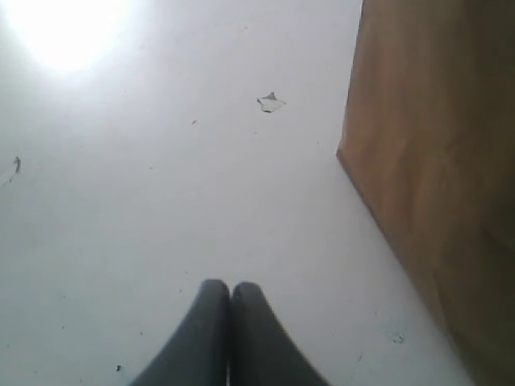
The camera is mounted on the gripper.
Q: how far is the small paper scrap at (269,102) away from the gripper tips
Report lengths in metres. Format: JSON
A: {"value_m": 0.346}
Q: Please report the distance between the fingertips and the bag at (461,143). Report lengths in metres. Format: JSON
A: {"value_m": 0.149}
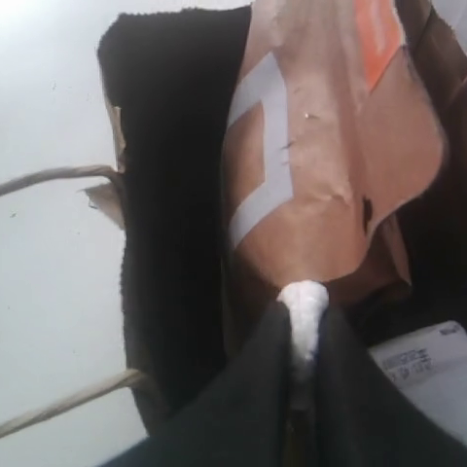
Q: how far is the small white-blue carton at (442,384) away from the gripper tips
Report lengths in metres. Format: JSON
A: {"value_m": 0.049}
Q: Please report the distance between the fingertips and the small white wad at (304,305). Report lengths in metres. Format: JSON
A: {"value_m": 0.013}
